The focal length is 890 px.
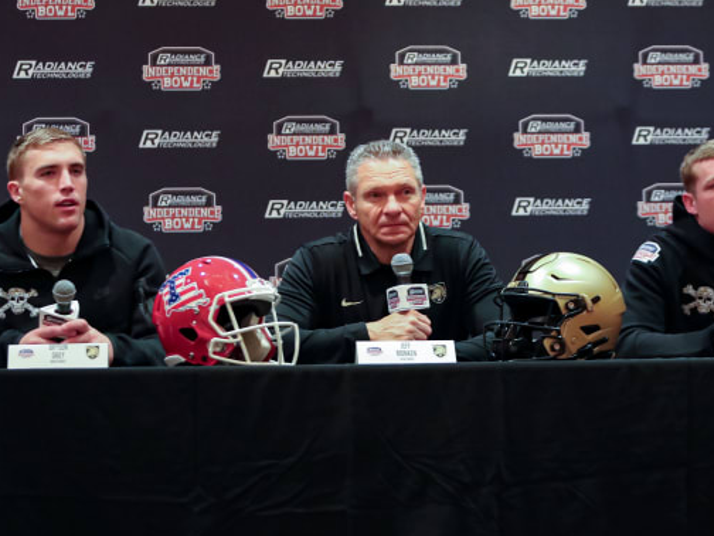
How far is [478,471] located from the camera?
1868mm

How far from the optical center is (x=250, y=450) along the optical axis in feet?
6.15

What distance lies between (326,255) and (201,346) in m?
0.98

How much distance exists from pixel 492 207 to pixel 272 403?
134 inches

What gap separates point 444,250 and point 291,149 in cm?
201

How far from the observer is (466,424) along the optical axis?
1.88 metres

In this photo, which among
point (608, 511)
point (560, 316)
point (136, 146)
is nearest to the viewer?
point (608, 511)

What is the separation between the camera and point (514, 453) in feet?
6.15

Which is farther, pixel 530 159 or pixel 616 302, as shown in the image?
pixel 530 159

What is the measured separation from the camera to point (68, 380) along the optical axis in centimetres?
190

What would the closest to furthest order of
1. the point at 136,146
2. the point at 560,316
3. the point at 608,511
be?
1. the point at 608,511
2. the point at 560,316
3. the point at 136,146

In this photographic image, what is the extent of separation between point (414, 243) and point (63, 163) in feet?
4.10

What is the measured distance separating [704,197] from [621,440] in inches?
60.9

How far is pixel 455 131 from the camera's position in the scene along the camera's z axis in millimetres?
5111

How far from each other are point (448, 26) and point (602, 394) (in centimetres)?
365

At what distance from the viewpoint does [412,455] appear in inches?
73.8

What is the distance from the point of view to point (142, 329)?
2.99 m

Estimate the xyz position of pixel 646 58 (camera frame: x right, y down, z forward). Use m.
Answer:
(1.68, -1.21, 5.09)

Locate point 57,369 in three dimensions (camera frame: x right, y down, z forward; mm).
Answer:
(-639, 216, 1913)

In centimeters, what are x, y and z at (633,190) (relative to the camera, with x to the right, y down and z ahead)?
(160, -45, 508)

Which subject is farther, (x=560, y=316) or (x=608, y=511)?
(x=560, y=316)

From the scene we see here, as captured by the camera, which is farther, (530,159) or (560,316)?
(530,159)

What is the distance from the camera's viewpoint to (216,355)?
2354 mm
